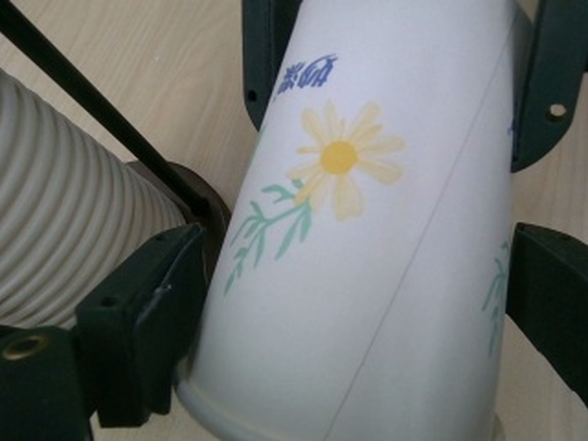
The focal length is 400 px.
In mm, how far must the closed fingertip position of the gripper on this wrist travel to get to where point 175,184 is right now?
78

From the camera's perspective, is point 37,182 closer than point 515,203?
Yes

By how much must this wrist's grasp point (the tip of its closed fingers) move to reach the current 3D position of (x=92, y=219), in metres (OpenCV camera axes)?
(-0.075, -0.008, 0.008)

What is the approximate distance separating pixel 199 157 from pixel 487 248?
0.166m

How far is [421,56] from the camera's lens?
0.060m

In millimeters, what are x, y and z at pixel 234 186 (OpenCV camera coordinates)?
(-28, -16, 191)

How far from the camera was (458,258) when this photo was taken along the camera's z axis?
62 mm

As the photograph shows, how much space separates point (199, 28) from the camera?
250 mm

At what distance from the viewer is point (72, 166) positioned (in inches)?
4.50

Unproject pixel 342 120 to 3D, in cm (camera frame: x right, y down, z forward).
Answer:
(0.7, -1.5, 6.0)

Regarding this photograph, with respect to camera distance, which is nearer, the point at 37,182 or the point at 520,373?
the point at 37,182

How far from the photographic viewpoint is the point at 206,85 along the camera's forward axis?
0.742ft

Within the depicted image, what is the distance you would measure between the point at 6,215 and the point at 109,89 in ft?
0.570

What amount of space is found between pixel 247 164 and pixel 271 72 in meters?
0.099

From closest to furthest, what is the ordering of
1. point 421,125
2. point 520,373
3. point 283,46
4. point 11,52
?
point 421,125 → point 283,46 → point 520,373 → point 11,52

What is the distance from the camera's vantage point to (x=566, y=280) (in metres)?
0.063

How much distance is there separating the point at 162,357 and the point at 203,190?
117mm

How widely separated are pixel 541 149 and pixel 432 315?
0.119 ft

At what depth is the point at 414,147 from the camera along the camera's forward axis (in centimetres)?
5.8

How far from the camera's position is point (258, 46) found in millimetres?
96

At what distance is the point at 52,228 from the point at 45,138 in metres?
0.024

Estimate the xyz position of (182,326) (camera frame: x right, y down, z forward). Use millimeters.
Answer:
(-20, 19, 75)

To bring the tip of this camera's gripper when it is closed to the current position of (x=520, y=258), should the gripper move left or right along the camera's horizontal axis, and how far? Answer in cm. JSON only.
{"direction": "right", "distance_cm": 3.0}

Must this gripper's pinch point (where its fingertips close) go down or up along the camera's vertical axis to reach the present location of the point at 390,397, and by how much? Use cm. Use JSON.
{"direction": "down", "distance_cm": 1.9}

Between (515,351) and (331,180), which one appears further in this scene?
(515,351)

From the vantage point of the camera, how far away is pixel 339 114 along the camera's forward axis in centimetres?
6.0

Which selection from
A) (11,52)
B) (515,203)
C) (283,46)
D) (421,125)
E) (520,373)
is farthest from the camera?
(11,52)
